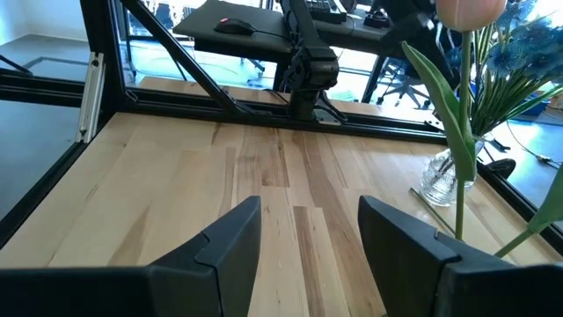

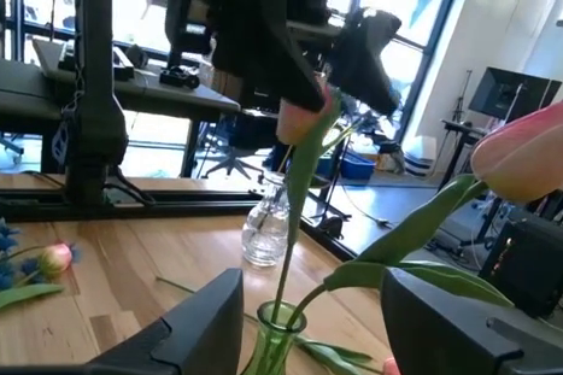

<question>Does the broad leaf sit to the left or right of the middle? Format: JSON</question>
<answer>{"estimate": "left"}</answer>
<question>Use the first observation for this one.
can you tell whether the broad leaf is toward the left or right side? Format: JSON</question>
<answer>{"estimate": "right"}</answer>
